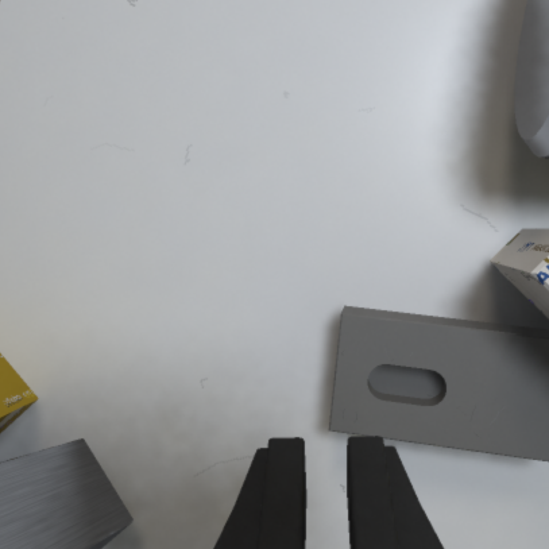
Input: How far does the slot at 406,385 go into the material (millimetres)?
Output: 7
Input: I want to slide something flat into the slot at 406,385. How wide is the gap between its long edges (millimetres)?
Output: 11
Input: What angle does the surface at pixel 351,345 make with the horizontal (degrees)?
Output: 0
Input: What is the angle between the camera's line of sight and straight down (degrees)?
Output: 12
